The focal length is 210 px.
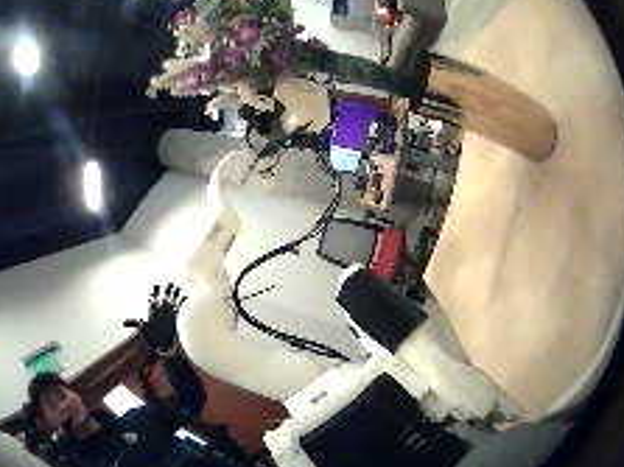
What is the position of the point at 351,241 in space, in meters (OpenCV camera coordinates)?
(0.370, 0.082, 2.044)

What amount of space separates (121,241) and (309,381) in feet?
8.90

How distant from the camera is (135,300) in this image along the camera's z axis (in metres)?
1.37

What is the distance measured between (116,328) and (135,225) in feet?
4.93

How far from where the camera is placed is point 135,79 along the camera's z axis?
165.4 cm

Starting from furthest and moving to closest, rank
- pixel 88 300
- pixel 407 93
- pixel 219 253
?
pixel 88 300 > pixel 219 253 > pixel 407 93

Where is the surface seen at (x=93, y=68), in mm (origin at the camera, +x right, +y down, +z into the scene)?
(-2333, -1828, 1044)

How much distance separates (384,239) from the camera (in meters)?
1.84

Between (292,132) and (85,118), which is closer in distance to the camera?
(292,132)

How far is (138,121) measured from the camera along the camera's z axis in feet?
6.55

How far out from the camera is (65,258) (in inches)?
50.13

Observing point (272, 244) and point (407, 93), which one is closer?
point (407, 93)

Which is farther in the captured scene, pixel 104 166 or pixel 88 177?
pixel 104 166

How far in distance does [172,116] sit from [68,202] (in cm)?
208.2

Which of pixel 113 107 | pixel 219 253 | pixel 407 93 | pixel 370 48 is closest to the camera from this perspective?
pixel 407 93

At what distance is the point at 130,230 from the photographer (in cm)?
198.4

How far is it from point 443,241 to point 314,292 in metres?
1.65

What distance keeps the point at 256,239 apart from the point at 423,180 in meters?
1.97

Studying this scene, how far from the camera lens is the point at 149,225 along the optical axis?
6.855ft

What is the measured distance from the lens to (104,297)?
3.989 feet

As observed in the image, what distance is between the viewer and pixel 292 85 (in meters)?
0.31

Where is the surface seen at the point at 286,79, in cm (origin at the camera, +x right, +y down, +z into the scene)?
(-3.0, -26.1, 30.4)

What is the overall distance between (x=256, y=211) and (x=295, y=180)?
602mm
